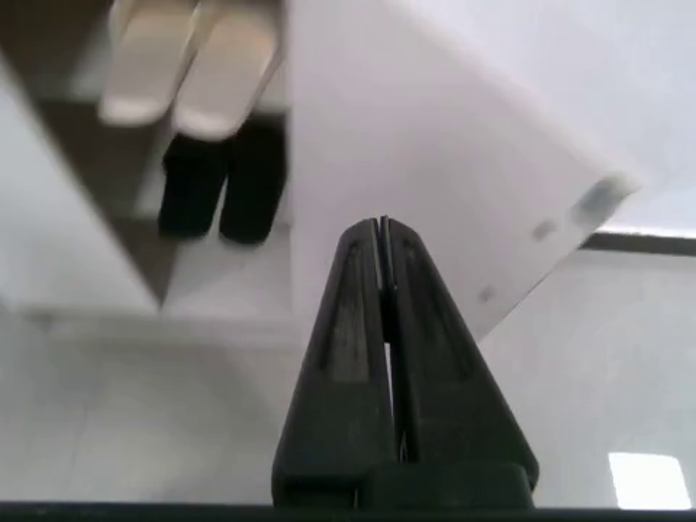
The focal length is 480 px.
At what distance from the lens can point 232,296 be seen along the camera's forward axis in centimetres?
105.6

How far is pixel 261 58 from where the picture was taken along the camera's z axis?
63.7 centimetres

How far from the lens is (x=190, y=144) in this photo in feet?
2.870

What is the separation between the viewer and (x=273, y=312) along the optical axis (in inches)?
41.03
